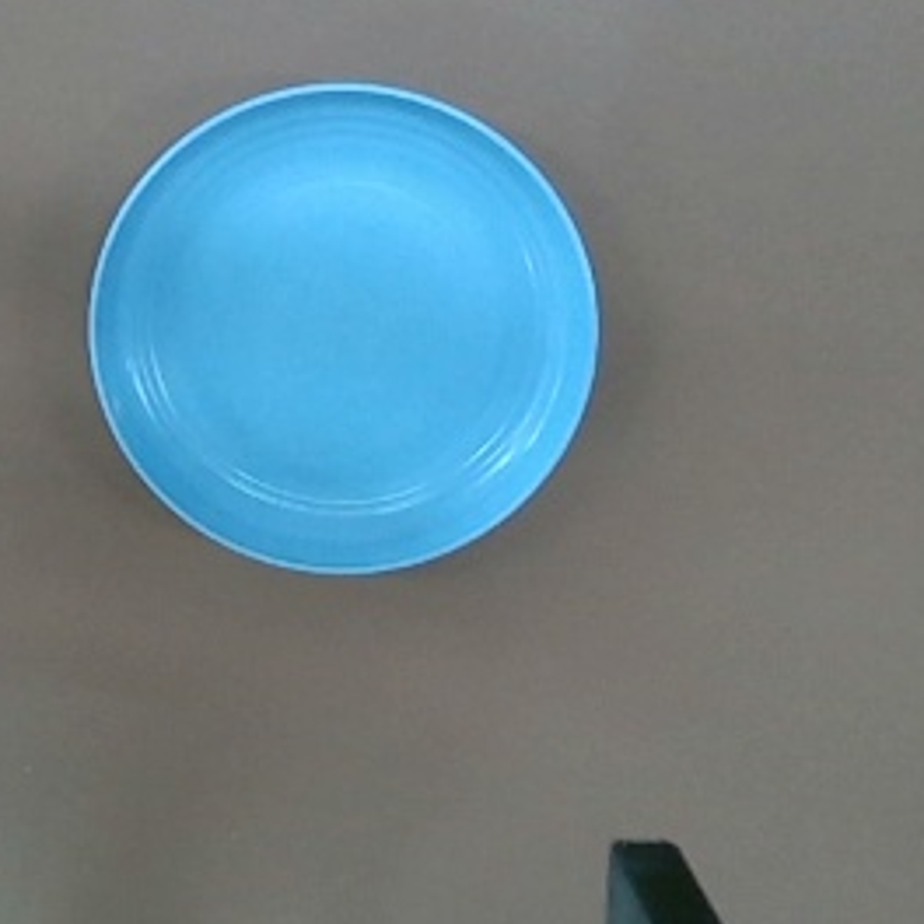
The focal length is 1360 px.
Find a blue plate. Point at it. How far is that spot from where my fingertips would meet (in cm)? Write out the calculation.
Where the fingertips would meet: at (212, 871), depth ≈ 16.4 cm
Blue plate: at (344, 299), depth ≈ 54.3 cm
Forward = object depth − fingertip depth = 54.3 − 16.4 = 37.9 cm
Right of the fingertips ≈ 2.9 cm
Down from the fingertips ≈ -8.6 cm
Distance = √(forward² + right² + down²) = √(37.9² + 2.9² + (-8.6)²) = 39.0 cm
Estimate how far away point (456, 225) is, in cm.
53.2
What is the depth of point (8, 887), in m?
0.633
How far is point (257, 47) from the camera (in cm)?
52.2
